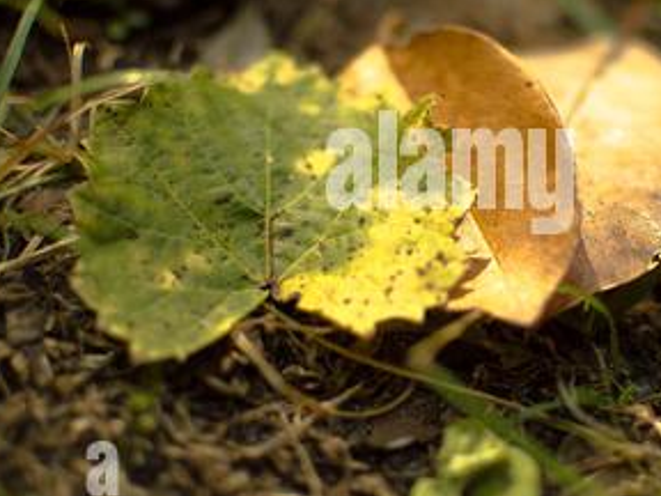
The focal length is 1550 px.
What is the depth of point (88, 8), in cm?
26.6
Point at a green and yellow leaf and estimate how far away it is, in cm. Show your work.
Location: (244, 217)
Endpoints: (74, 194), (455, 244)
Apparent size = sqrt((455 - 74)^2 + (244 - 194)^2) = 384 px
True size ≈ 5.5 cm
Distance from the camera = focal length * true size / apparent size = 1550 * 5.5 / 384 = 22.2 cm
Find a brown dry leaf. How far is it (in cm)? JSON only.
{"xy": [611, 143], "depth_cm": 24.3}
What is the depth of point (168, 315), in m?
0.210
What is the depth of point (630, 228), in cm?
22.7
